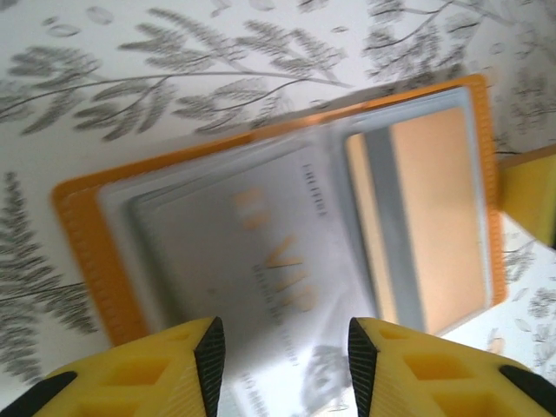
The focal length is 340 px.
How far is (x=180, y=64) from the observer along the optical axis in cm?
10.0

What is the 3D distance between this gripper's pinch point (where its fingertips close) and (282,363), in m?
0.025

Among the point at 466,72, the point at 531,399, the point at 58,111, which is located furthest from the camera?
the point at 466,72

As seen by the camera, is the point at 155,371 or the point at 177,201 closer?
the point at 155,371

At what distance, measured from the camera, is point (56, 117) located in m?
0.090

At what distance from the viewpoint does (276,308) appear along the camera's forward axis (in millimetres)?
108

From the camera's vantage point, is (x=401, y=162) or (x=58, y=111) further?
(x=401, y=162)

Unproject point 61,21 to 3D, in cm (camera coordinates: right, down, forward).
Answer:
(-5.8, -4.9, 8.8)

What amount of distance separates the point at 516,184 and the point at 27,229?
0.572ft

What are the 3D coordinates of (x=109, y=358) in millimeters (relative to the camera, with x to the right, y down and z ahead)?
(-35, 30, 68)

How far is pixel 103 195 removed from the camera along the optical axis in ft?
0.304

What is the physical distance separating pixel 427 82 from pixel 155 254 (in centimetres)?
12.3

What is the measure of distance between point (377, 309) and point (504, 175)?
84 millimetres

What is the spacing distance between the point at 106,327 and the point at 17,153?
53mm

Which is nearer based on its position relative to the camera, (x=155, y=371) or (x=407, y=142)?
(x=155, y=371)

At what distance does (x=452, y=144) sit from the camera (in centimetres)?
13.4

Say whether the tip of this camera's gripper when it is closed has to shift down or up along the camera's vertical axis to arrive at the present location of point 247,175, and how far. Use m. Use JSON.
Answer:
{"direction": "up", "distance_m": 0.045}

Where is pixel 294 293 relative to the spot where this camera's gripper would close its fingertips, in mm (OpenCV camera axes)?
(2, -7, 16)

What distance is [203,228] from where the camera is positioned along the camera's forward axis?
9.9 cm

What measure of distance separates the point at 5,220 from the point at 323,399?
11.4cm

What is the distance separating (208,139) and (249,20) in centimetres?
4.0

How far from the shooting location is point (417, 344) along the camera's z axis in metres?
0.072

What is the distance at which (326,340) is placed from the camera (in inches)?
4.61

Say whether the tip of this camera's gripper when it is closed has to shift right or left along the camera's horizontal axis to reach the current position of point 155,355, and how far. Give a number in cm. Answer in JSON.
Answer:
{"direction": "left", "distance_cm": 2.8}

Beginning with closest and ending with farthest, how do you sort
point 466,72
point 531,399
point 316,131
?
point 531,399 < point 316,131 < point 466,72

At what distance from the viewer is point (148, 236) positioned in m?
0.095

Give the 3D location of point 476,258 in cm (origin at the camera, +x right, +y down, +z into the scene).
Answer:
(8.6, 2.2, 14.8)
